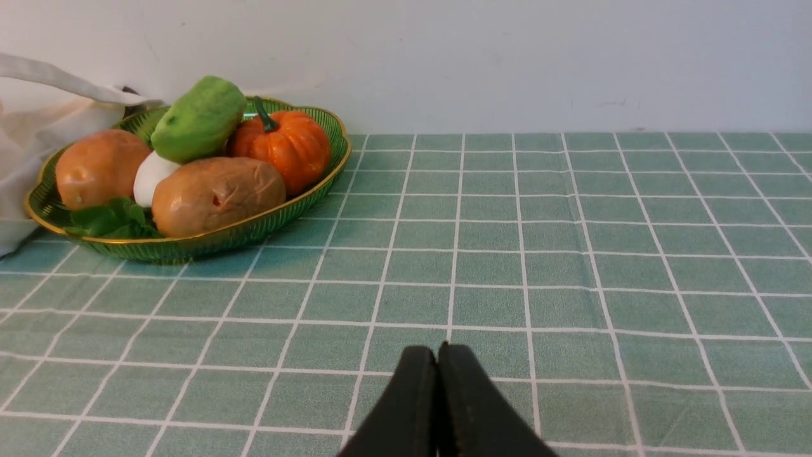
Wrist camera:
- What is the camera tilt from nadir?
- approximately 57°
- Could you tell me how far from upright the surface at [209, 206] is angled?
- approximately 27°
